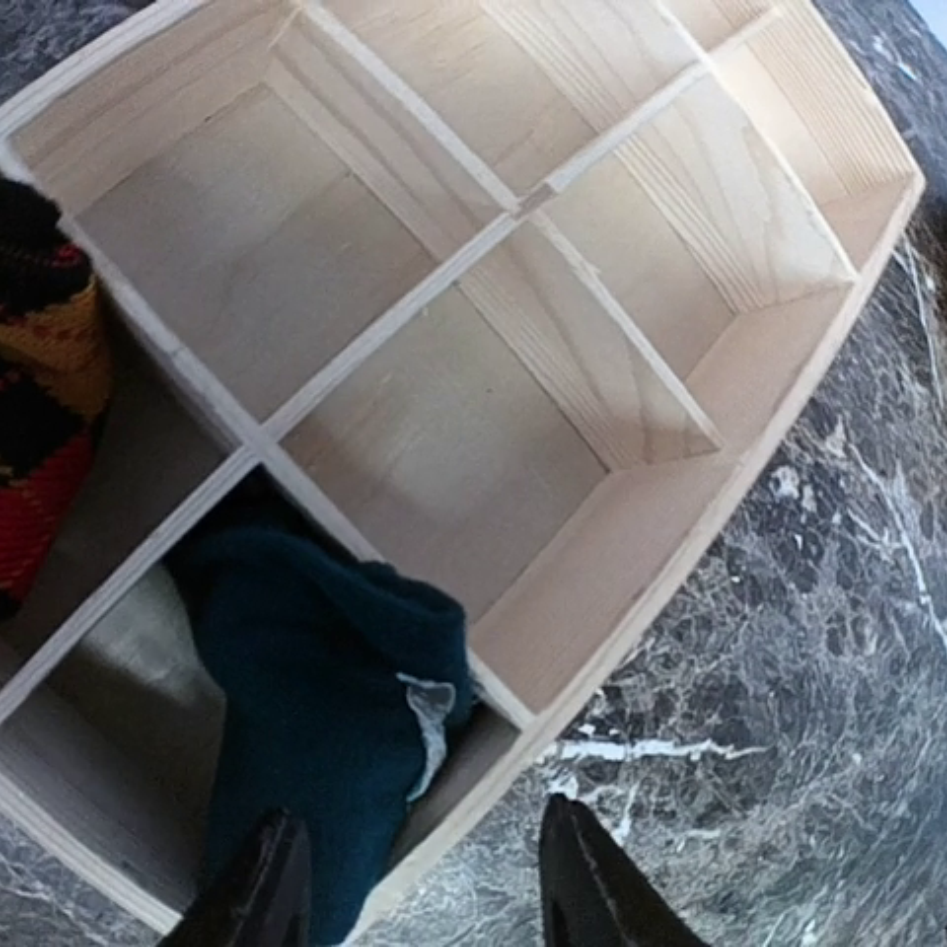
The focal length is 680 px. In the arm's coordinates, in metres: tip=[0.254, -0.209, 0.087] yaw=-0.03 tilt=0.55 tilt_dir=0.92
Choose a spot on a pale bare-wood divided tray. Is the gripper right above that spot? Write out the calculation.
Pale bare-wood divided tray: pixel (508, 275)
Where the gripper would land: (377, 770)
Offset right in the image ≈ 0.044 m
Offset up in the image ≈ 0.102 m
Image right, in the arm's axes = (cos(yaw), sin(yaw)) = (cos(-0.03), sin(-0.03)) = (1.000, -0.030)
Image up, in the arm's axes = (-sin(yaw), cos(yaw)) = (0.030, 1.000)
Move = offset right × image right + offset up × image up = 0.044 × (1.000, -0.030) + 0.102 × (0.030, 1.000) = (0.047, 0.101) m
Goal = tip + move = (0.254, -0.209) + (0.047, 0.101) = (0.301, -0.108) m
Length of the move = √(0.047² + 0.101²) = 0.111 m
Lined up (within 0.02 m)? 0.111 ≥ 0.02, so no
